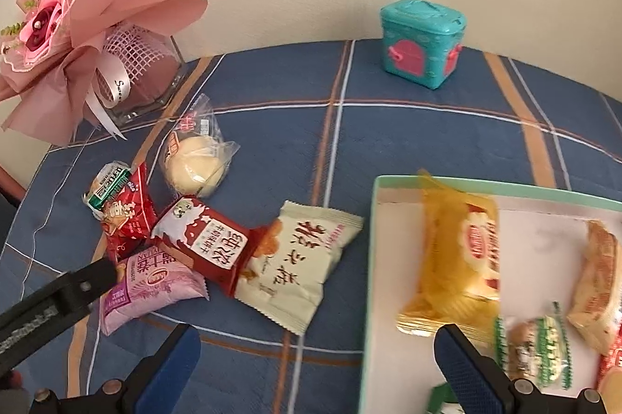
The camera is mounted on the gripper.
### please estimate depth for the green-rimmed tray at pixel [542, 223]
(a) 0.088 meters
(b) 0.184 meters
(b)

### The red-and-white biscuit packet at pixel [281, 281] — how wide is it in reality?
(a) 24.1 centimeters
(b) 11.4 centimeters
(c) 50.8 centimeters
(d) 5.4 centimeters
(d)

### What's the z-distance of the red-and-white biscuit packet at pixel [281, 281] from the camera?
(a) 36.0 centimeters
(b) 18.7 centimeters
(b)

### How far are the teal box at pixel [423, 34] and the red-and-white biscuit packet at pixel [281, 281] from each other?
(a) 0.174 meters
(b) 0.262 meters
(b)

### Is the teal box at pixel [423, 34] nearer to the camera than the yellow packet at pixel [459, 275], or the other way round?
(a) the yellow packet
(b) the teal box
(a)

